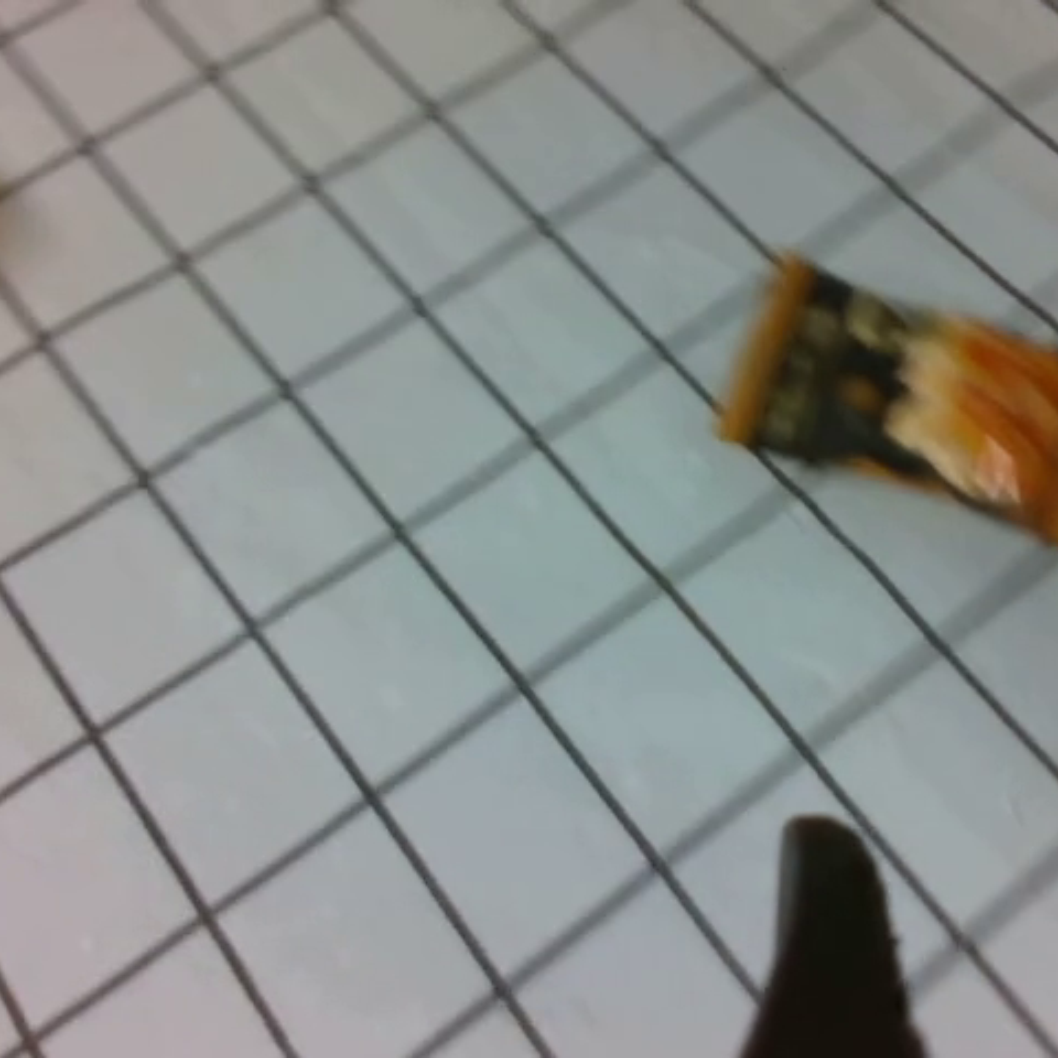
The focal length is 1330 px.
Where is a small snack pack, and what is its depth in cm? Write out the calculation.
Position in the image: (951, 406)
Edge pixels: (907, 482), (960, 318)
Apparent span = sqrt((960 - 907)**2 + (482 - 318)**2) = 172 px
Real span ~ 4.1 cm
Depth = focal length * real span / apparent span = 1330 * 4.1 / 172 = 31.7 cm
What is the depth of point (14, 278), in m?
0.338
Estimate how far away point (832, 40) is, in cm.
36.8
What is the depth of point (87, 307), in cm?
33.5
